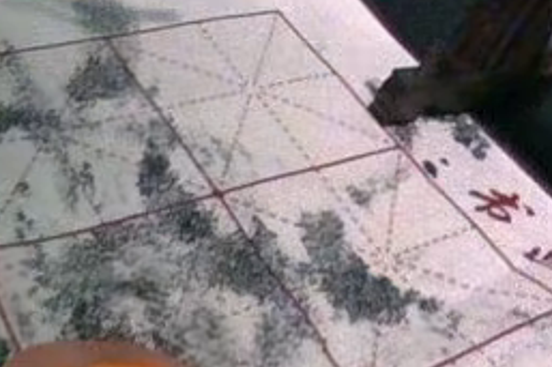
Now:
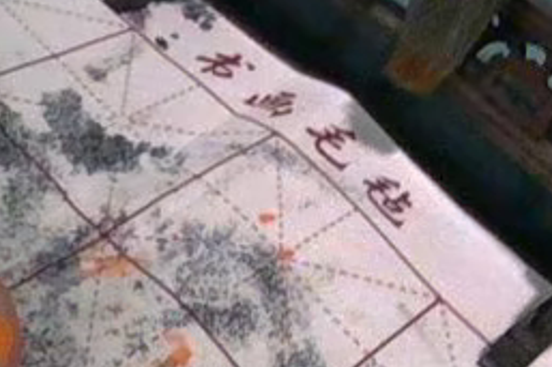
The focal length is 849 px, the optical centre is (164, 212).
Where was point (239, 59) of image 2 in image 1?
[516, 199]
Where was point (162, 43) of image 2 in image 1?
[431, 169]
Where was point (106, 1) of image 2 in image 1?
[370, 109]
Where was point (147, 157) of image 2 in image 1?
[415, 310]
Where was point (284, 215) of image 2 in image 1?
out of view
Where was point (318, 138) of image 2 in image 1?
out of view
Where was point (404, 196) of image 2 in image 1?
out of view
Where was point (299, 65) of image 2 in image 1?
out of view
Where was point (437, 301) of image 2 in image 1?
out of view
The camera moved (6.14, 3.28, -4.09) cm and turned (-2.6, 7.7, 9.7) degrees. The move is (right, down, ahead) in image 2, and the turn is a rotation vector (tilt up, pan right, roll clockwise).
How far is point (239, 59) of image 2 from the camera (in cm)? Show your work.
Same point in image 1: (516, 199)
Lens distortion: small
With the camera's turn undone = (516, 199) rotated by (2.6, -7.7, -9.7) degrees = (380, 115)
Shift in x = 380 - 239 = 141 px
Pixels from centre = 380 - 164 = 216 px
Depth = (focal length * move right - pixels from centre * move ahead) / shift = (849 * 6.14 - 216 * (-4.09)) / 141 = (5212.86 - (-883.44)) / 141 = 6096.3 / 141 = 43.2 cm
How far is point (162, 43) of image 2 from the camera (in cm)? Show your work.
Same point in image 1: (431, 169)
Lens distortion: small
With the camera's turn undone = (431, 169) rotated by (2.6, -7.7, -9.7) degrees = (298, 99)
Shift in x = 298 - 162 = 136 px
Pixels from centre = 298 - 164 = 134 px
Depth = (focal length * move right - pixels from centre * move ahead) / shift = (849 * 6.14 - 134 * (-4.09)) / 136 = (5212.86 - (-548.06)) / 136 = 5760.92 / 136 = 42.4 cm
